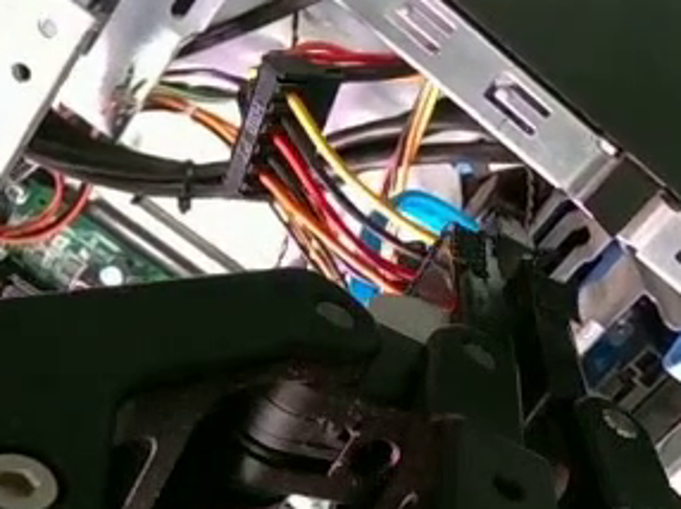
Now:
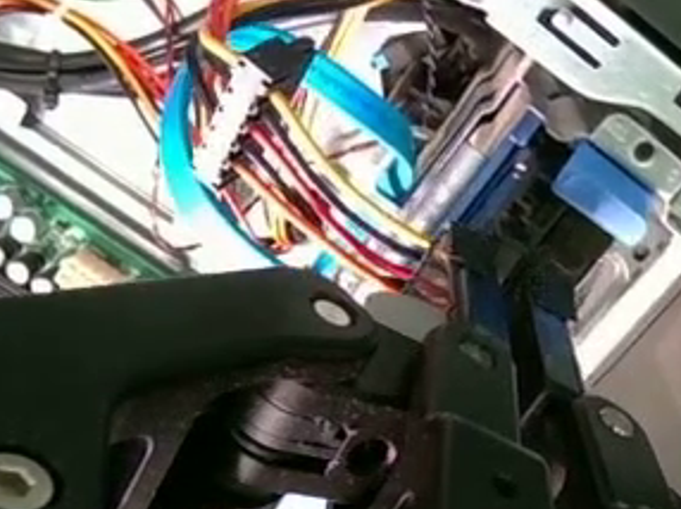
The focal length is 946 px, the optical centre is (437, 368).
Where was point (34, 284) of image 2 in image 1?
hidden
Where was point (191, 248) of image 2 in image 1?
hidden
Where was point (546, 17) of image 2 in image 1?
out of view
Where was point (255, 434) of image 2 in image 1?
moved
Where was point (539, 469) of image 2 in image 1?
on the gripper
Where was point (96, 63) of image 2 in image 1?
[226, 174]
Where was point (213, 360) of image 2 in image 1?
on the gripper
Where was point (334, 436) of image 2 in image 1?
moved
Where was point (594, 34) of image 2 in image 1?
out of view
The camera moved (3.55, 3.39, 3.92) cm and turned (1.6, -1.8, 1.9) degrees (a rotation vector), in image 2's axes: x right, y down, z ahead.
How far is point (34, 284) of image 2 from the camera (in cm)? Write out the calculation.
Match in image 1: hidden, so can't triangulate
Depth: about 31.9 cm
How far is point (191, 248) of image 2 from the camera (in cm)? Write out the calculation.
Match in image 1: hidden, so can't triangulate
Depth: about 33.1 cm
